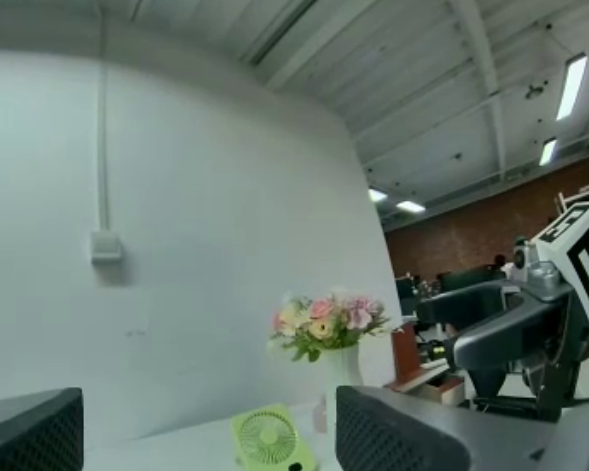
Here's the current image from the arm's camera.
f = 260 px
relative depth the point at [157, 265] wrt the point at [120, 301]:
12.1 cm
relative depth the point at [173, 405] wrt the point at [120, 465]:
24.2 cm
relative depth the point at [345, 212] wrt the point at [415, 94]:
-64.9 cm
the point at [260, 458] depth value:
38.2 cm
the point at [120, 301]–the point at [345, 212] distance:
145.1 cm
